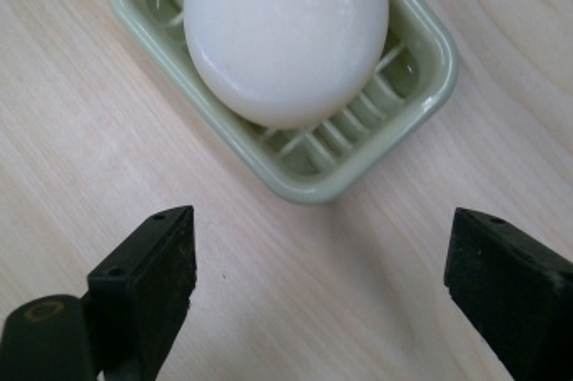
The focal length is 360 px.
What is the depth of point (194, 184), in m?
0.17
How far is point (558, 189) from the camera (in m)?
0.16
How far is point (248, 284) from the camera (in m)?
0.17
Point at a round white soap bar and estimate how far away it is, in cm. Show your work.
Pixel: (286, 54)
Endpoints: (197, 71), (378, 71)
Size in pixels = 378 - 197 = 181 px
True size ≈ 5.7 cm
Depth = focal length × true size / size in pixels = 360 × 5.7 / 181 = 11.3 cm
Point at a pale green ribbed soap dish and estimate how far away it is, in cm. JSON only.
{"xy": [398, 126], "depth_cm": 12.8}
